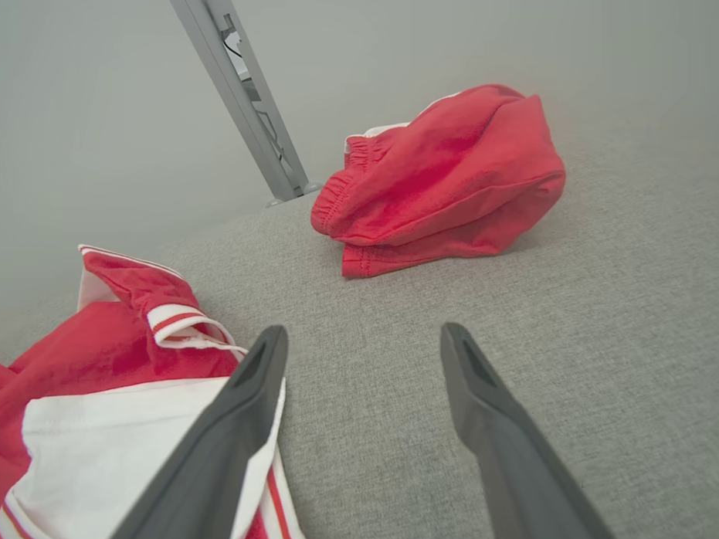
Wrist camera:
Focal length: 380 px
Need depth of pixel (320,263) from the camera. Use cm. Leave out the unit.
25.9
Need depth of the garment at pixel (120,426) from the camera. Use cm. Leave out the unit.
17.1
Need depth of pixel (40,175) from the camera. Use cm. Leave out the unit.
57.9
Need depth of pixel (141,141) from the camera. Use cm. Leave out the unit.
57.0
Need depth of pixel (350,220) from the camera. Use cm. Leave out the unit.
22.2
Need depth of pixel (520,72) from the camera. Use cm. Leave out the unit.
57.5
